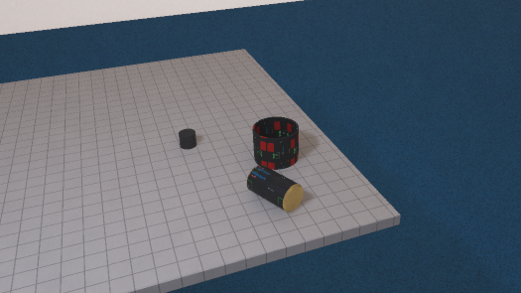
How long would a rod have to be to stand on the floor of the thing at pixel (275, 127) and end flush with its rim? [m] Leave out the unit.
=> 0.082
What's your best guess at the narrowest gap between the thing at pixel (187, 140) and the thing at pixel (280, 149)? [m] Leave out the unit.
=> 0.170
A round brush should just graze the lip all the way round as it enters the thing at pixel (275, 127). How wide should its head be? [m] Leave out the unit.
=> 0.108
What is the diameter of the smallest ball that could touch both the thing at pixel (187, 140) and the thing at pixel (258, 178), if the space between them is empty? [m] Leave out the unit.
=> 0.260
